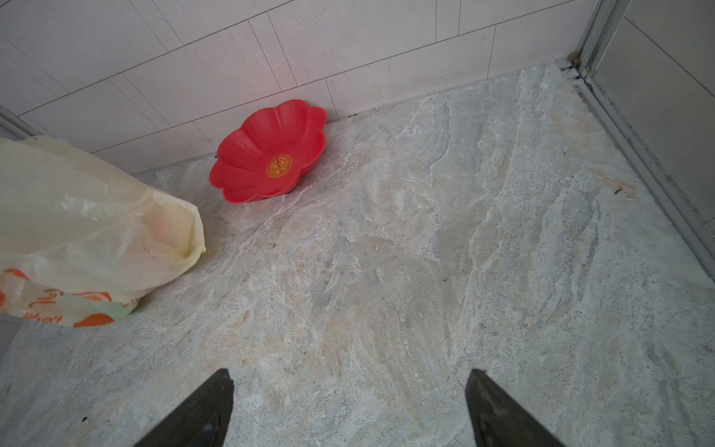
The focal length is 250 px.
<question>Moving the red flower-shaped dish located at 272,151 toward the plastic bag located at 140,247: up or down, as seen in the picture?</question>
<answer>Down</answer>
<question>Compared to the plastic bag located at 140,247, does the red flower-shaped dish located at 272,151 lie to the left or the right in this wrist-camera image?</question>
<answer>Right</answer>
<question>Quick one: the red flower-shaped dish located at 272,151 narrower than 0.2 meters?</question>
<answer>No</answer>
